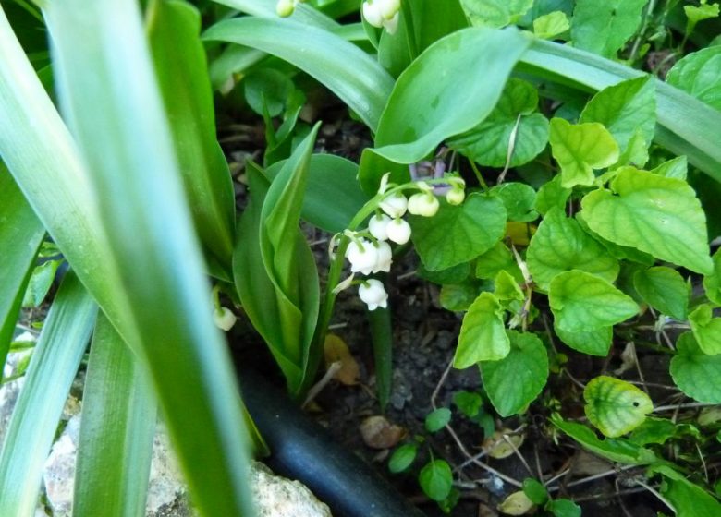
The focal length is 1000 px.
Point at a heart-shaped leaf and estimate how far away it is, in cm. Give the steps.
Pixel: (652, 218)
Edges: (591, 192), (707, 244)
Apparent size = sqrt((707 - 591)^2 + (244 - 192)^2) = 127 px
True size ≈ 5.5 cm
Distance from the camera = focal length * true size / apparent size = 1000 * 5.5 / 127 = 43.3 cm
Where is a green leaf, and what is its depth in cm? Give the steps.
Pixel: (114, 430)
Edges: (106, 319), (112, 513)
Apparent size = sqrt((112 - 106)^2 + (513 - 319)^2) = 194 px
True size ≈ 8.7 cm
Distance from the camera = focal length * true size / apparent size = 1000 * 8.7 / 194 = 44.8 cm
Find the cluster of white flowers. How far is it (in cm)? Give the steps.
Pixel: (393, 231)
Edges: (336, 291), (449, 177)
Apparent size = sqrt((449 - 336)^2 + (291 - 177)^2) = 161 px
True size ≈ 7.1 cm
Distance from the camera = focal length * true size / apparent size = 1000 * 7.1 / 161 = 44.1 cm
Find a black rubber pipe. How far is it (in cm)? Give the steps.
Pixel: (318, 457)
Edges: (240, 383), (425, 516)
Apparent size = sqrt((425 - 240)^2 + (516 - 383)^2) = 228 px
True size ≈ 11.8 cm
Distance from the camera = focal length * true size / apparent size = 1000 * 11.8 / 228 = 51.8 cm
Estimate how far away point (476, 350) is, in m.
0.451
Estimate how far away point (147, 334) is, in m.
0.319
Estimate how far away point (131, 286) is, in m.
0.317
